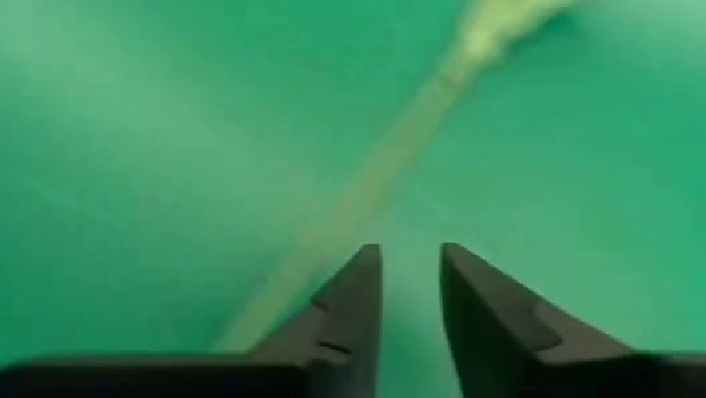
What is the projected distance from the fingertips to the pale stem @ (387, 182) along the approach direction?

Close to 74mm.

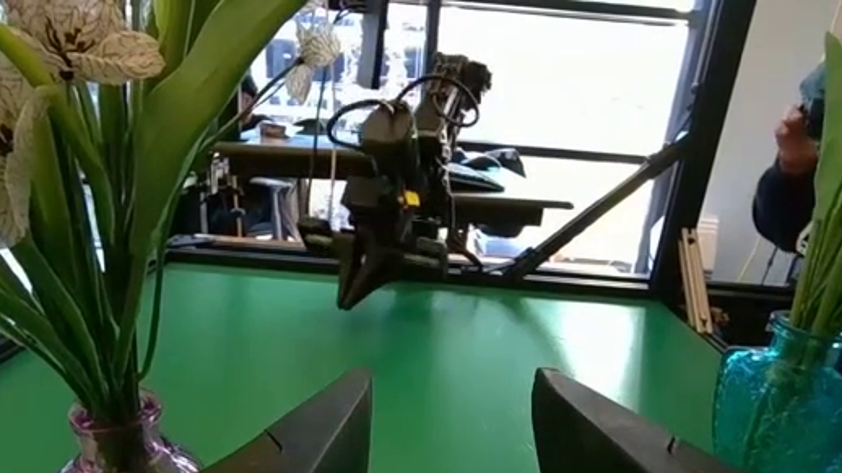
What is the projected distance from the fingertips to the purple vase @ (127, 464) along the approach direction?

Close to 53mm.

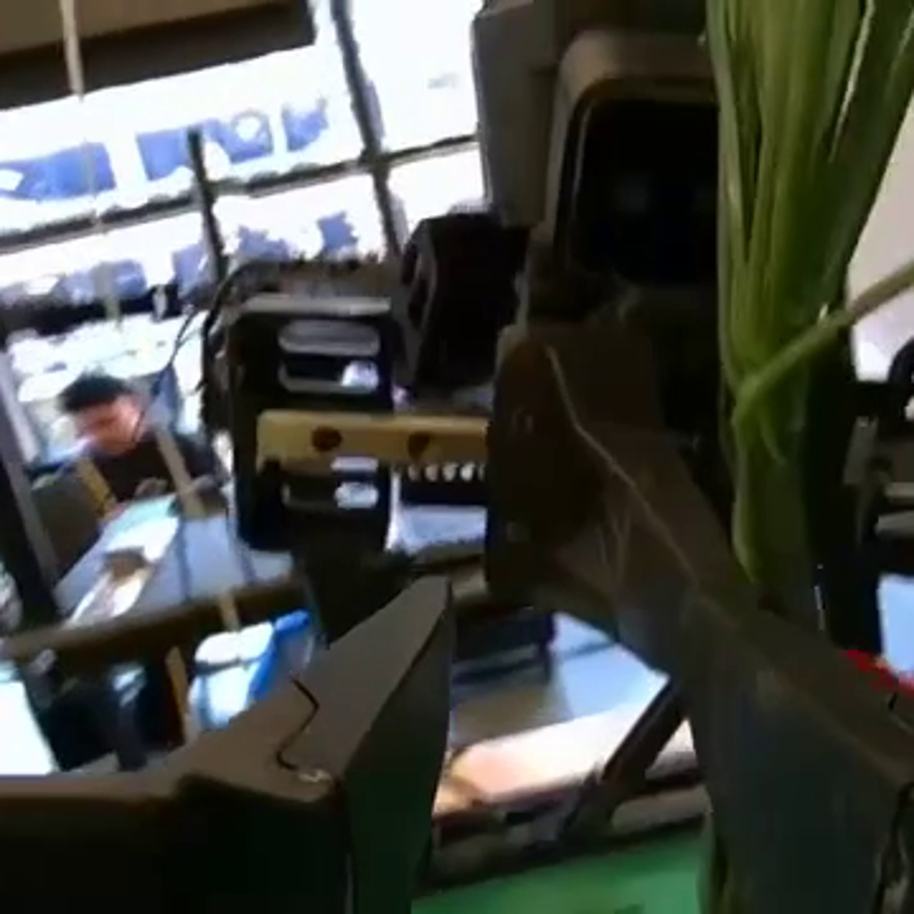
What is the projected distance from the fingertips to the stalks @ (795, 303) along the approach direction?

Close to 17mm.

